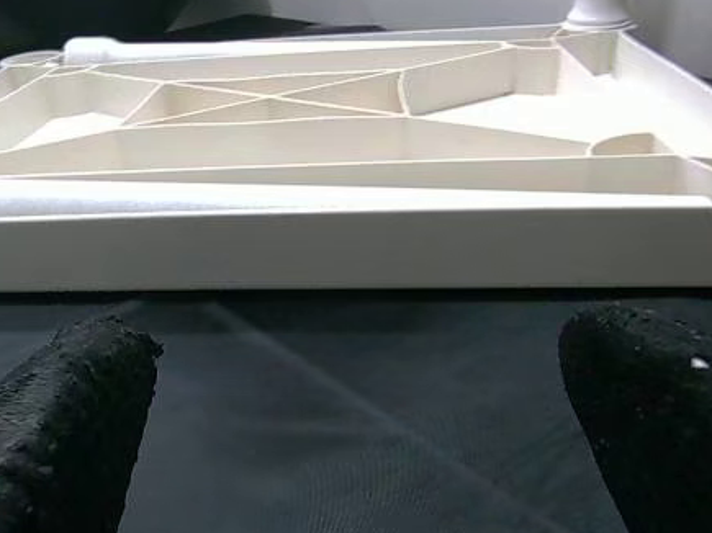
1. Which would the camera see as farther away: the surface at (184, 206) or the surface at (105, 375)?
The surface at (184, 206)
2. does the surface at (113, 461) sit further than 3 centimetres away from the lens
Yes
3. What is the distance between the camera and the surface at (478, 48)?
43.6 centimetres
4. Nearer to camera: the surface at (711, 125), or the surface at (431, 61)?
The surface at (711, 125)
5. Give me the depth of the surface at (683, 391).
7.3 centimetres
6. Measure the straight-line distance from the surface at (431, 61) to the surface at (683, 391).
39.4 centimetres
